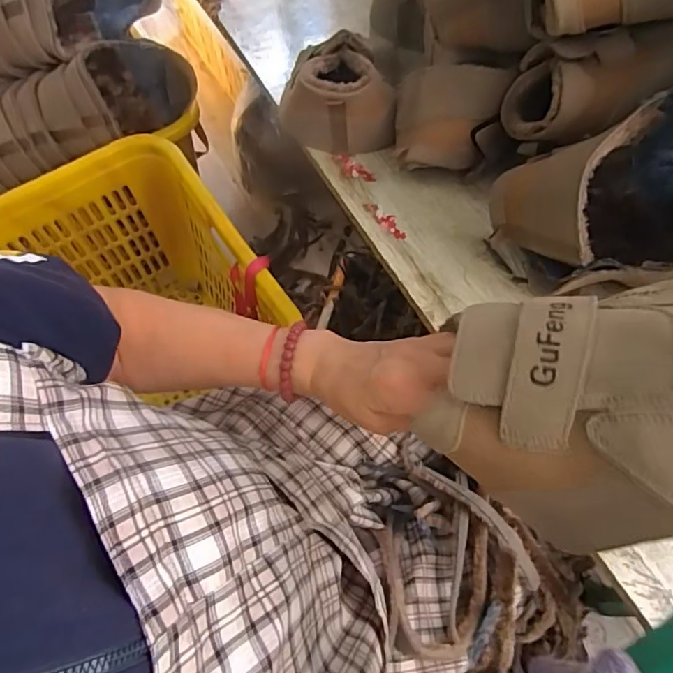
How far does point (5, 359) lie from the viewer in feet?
0.725

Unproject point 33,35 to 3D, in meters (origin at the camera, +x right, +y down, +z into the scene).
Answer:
(-0.486, -0.483, 0.839)

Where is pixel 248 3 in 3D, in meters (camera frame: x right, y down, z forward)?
(-0.141, -0.536, 0.839)

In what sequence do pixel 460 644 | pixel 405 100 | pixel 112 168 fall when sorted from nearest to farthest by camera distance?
1. pixel 460 644
2. pixel 405 100
3. pixel 112 168

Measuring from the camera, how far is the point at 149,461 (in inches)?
10.17

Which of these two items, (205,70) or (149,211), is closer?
(149,211)

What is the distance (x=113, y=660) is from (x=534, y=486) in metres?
0.208

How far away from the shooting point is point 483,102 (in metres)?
0.576

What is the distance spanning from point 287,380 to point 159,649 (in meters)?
0.200

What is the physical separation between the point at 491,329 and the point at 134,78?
33.98 inches

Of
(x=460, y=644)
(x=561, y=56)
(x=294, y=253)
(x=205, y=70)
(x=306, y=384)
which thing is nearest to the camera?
(x=306, y=384)

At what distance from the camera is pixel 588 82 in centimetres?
49.8

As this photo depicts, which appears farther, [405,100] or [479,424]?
[405,100]

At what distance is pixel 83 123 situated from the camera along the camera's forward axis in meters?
0.875

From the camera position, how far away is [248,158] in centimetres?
119.1

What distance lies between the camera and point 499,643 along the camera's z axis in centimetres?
45.7

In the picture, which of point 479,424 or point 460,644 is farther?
point 460,644

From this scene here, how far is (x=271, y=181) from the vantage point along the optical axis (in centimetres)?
120.0

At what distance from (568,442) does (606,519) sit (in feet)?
0.129

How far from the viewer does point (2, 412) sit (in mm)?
210

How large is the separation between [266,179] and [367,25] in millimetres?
462

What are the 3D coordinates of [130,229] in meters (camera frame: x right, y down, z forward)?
(-0.402, -0.209, 1.017)
